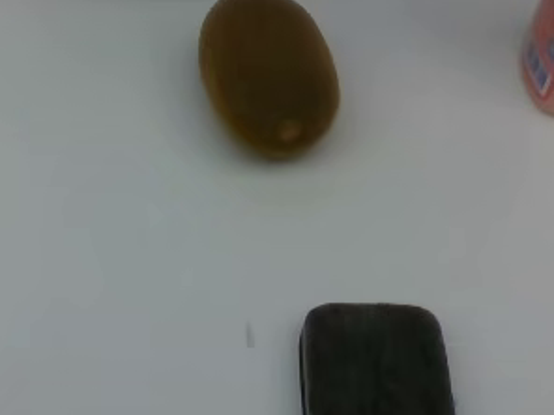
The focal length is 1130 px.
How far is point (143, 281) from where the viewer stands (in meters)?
0.434

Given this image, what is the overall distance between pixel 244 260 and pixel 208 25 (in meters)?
0.105

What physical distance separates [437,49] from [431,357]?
0.168 meters

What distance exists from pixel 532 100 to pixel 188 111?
149mm

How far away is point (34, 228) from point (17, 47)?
98mm

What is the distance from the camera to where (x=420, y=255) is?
1.491 ft

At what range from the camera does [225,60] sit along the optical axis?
46.4 centimetres

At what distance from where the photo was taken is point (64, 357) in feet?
1.348

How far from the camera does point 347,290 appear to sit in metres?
0.441

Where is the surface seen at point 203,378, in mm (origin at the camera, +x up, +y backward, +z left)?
(-62, -412, 27)

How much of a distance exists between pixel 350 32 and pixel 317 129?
0.080 meters

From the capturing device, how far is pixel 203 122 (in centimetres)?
48.2

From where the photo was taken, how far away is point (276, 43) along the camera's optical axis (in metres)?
0.469

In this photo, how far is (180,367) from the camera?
414 millimetres

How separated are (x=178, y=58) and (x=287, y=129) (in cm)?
7.6

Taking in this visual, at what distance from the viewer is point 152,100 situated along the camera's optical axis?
0.487m

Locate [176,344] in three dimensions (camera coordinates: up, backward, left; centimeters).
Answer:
(-5.1, -41.9, 3.7)

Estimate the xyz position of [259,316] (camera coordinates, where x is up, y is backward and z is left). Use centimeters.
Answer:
(-4.1, -43.0, 0.7)
